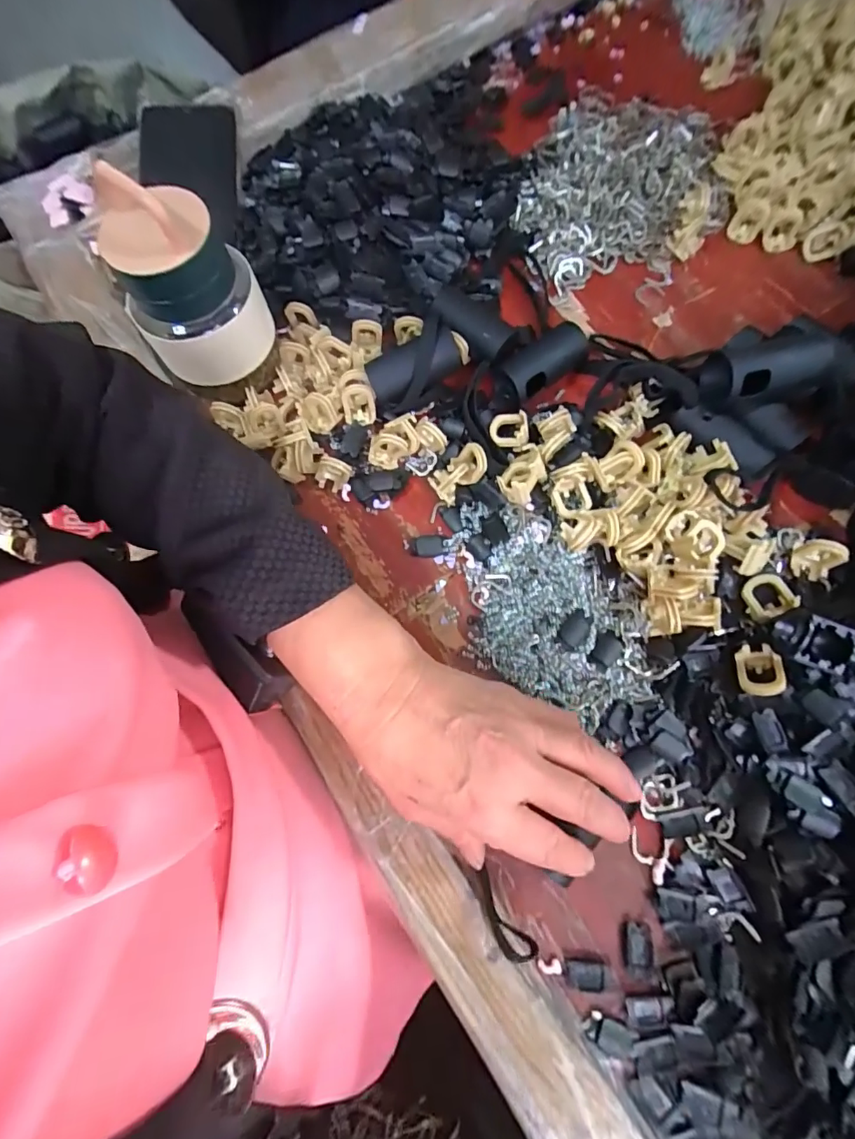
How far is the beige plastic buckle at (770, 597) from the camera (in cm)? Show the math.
Endpoints: (745, 611), (790, 589)
Physical size ≈ 2.8 cm
Apparent size = √((790 - 745)² + (611 - 589)²) = 50 px
Focal length ≈ 500 px
Depth = focal length × physical size / apparent size = 500 × 2.8 / 50 = 28.0 cm
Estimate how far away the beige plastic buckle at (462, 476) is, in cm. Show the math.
Endpoints: (436, 494), (484, 451)
Physical size ≈ 4.1 cm
Apparent size = √((484 - 436)² + (494 - 451)²) = 64 px
Depth = focal length × physical size / apparent size = 500 × 4.1 / 64 = 32.0 cm
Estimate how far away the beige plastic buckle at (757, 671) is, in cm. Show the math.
Endpoints: (736, 671), (785, 671)
Physical size ≈ 2.7 cm
Apparent size = 785 - 736 = 49 px
Depth = focal length × physical size / apparent size = 500 × 2.7 / 49 = 27.6 cm
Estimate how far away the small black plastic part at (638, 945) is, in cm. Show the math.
Endpoints: (635, 921), (637, 977)
Physical size ≈ 2.8 cm
Apparent size = √((637 - 635)² + (977 - 921)²) = 56 px
Depth = focal length × physical size / apparent size = 500 × 2.8 / 56 = 25.0 cm
